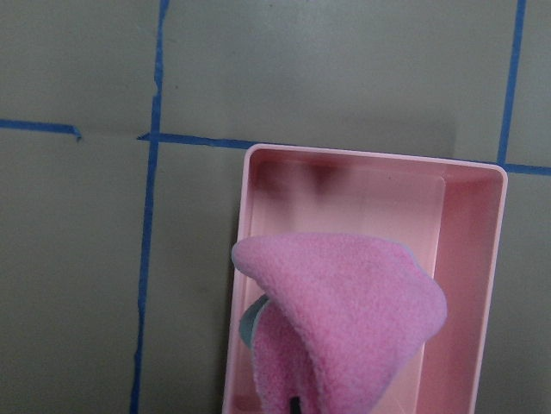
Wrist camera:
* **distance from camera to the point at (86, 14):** 436 millimetres
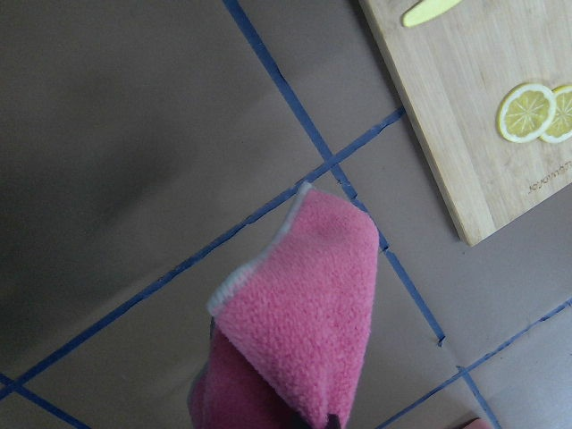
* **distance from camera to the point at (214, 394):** 169 millimetres
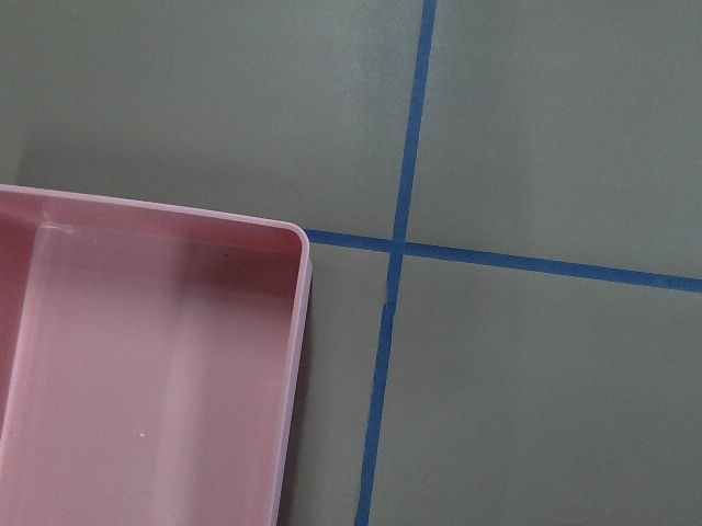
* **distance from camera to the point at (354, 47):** 414 millimetres
